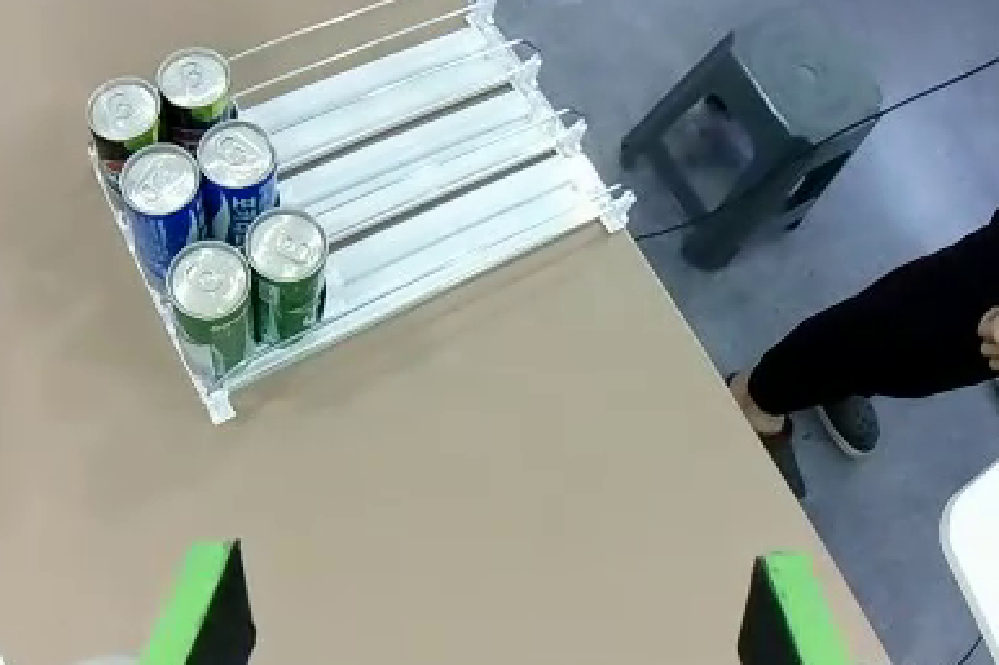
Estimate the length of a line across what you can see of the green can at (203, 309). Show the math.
Actual size ≈ 4.8 cm
Endpoints: (173, 311), (250, 307)
Size in pixels = sqrt((250 - 173)^2 + (311 - 307)^2) = 77 px
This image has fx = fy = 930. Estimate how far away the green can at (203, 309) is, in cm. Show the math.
Distance from the camera = focal length * actual size / size in pixels = 930 * 4.8 / 77 = 58.0 cm
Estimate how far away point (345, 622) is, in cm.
62.4
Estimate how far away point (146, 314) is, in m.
0.676
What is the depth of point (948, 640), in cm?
165.3
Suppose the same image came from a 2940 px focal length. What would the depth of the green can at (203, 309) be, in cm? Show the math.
Distance from the camera = focal length * actual size / size in pixels = 2940 * 4.8 / 77 = 183.3 cm
